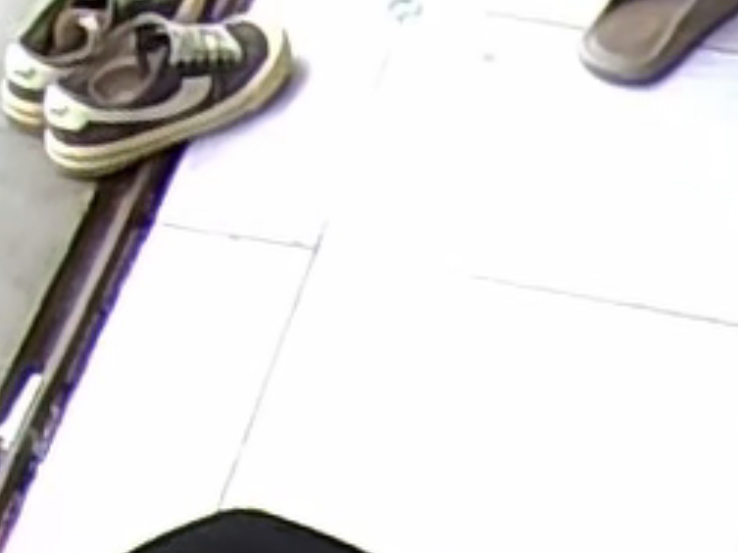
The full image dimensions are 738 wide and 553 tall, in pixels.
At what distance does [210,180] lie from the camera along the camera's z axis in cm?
144.8

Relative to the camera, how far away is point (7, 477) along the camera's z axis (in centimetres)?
126.8

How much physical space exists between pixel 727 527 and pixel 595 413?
145 mm

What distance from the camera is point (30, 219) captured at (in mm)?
1406

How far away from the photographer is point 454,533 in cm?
136.6

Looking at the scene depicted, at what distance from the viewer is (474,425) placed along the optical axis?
4.552 ft

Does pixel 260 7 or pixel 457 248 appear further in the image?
pixel 260 7

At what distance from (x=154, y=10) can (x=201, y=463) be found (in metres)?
0.449

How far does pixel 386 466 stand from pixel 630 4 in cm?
56.2

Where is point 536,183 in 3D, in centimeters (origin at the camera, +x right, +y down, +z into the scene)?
(15.0, -8.2, 149.3)

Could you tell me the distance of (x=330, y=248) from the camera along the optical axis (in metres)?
1.423

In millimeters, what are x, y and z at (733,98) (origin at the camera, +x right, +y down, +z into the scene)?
(345, -168, 1590)

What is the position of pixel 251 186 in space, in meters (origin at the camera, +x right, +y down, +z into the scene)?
(-0.103, -0.078, 1.450)

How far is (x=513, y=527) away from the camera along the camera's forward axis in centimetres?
136.9

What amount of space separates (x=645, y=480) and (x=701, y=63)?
45.4 cm

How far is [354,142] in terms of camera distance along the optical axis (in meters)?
1.516

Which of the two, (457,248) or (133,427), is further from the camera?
(457,248)

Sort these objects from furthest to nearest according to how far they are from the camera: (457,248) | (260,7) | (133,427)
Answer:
(260,7), (457,248), (133,427)

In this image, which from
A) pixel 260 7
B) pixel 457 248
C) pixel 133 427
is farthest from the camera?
pixel 260 7

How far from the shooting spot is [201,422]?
131.3 centimetres

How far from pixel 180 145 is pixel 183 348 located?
0.706 feet

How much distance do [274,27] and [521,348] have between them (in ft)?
1.315
